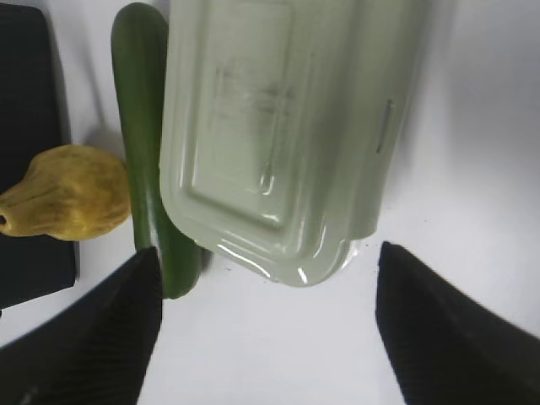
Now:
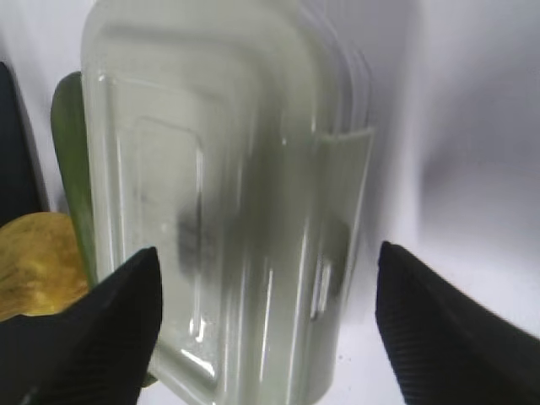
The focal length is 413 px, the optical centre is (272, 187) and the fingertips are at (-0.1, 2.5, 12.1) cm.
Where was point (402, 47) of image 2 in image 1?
out of view
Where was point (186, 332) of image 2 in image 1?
[255, 187]
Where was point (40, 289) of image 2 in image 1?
[77, 207]
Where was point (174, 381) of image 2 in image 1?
[236, 239]
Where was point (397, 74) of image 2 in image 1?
out of view
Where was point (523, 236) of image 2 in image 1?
out of view
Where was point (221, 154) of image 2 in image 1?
[315, 16]
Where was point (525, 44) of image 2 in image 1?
out of view
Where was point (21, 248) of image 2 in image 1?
[60, 170]
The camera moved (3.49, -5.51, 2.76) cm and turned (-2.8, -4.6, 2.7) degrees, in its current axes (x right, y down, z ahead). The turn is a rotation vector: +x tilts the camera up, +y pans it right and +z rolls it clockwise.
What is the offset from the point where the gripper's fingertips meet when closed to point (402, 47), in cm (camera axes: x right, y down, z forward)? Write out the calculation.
Match in image 1: out of view, so can't triangulate
Estimated depth: about 13.6 cm
Right of the camera = (x - centre x) * depth / focal length = (402 - 272) * 13.6 / 413 = 4.3 cm
Down from the camera = (y - centre y) * depth / focal length = (47 - 187) * 13.6 / 413 = -4.6 cm
From the fingertips = (right, down, depth) - fingertips = (4.3, -4.6, 13.6) - (-0.1, 2.5, 12.1) = (4.4, -7.1, 1.5) cm
Between the fingers? no
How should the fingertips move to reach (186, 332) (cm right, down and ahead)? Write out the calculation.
Match in image 1: (255, 187)
Lens distortion: small
Corrected for the turn = (255, 187) rotated by (2.8, 4.6, -2.7) degrees = (288, 167)
Parallax in y = 167 - 332 = -165 px
Pixels from centre = 167 - 187 = -20 px
Depth = (focal length * move down - pixels from centre * move ahead) / parallax = (413 * (-5.51) - (-20) * 2.76) / (-165) = (-2275.63 - (-55.2)) / (-165) = -2220.43 / (-165) = 13.5 cm
Right of the camera = (x - centre x) * depth / focal length = (186 - 272) * 13.5 / 413 = -2.8 cm
Down from the camera = (y - centre y) * depth / focal length = (332 - 187) * 13.5 / 413 = 4.7 cm
From the fingertips = (right, down, depth) - fingertips = (-2.8, 4.7, 13.5) - (-0.1, 2.5, 12.1) = (-2.7, 2.2, 1.4) cm
Between the fingers? no
